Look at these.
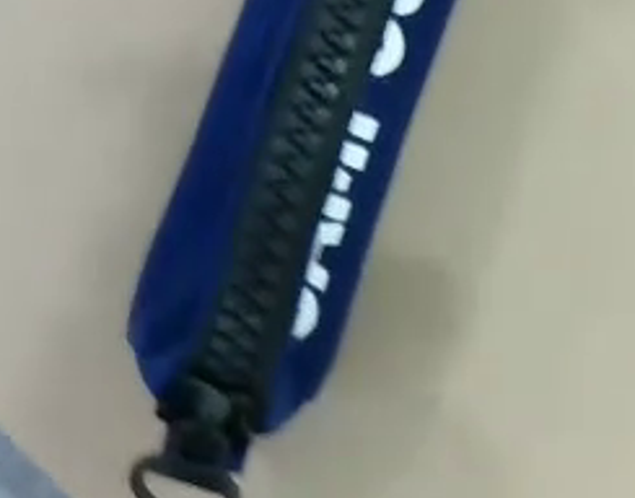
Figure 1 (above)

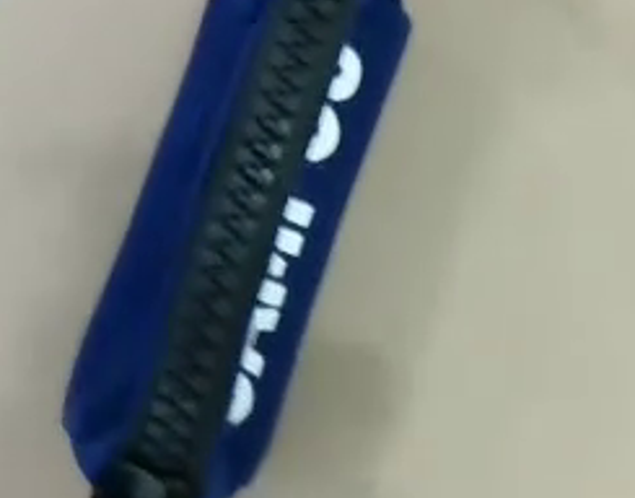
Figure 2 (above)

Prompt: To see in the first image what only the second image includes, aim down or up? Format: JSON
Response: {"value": "up"}

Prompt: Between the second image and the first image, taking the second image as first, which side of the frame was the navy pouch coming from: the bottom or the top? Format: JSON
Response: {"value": "the bottom"}

